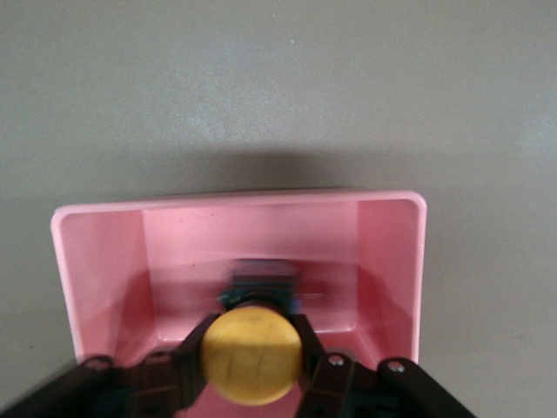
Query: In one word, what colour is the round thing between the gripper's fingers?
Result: Yellow
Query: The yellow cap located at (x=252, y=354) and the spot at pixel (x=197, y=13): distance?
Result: roughly 172 mm
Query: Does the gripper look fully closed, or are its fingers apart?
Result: Its fingers are apart, on either side of a round object.
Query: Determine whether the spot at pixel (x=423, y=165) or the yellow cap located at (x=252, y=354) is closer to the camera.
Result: Should be the yellow cap located at (x=252, y=354).
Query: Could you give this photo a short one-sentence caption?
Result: A black robot gripper reaches over a pink bin on a plain grey surface.
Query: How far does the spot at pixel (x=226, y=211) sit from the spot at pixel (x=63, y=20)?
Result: ~133 mm
